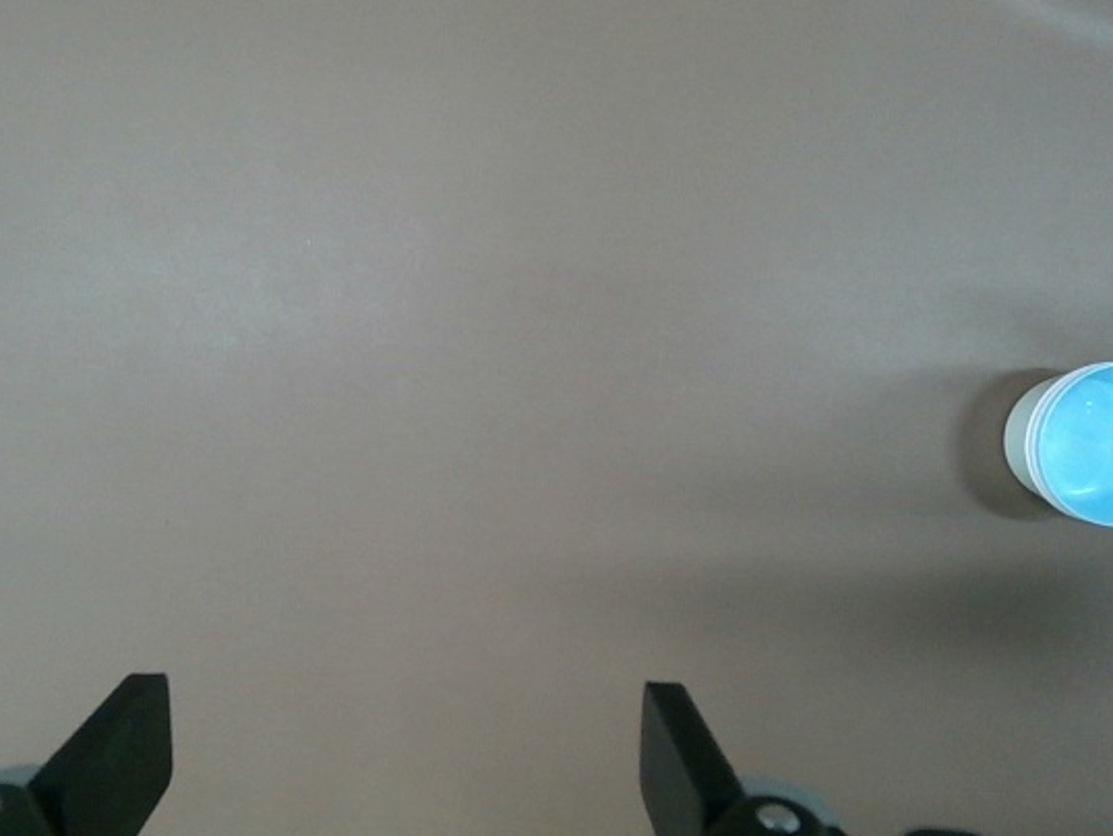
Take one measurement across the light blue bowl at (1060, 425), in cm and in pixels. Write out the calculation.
Actual size ≈ 9.7 cm
Edges: (1059, 377), (1059, 510)
Apparent size = 510 - 377 = 133 px
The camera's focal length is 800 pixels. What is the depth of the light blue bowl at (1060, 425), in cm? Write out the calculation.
Distance = focal length × actual size / apparent size = 800 × 9.7 / 133 = 58.3 cm
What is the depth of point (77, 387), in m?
0.658
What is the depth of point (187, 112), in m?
0.640
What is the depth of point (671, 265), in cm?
63.2
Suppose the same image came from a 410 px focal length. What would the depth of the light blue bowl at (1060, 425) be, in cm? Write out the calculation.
Distance = focal length × actual size / apparent size = 410 × 9.7 / 133 = 29.9 cm
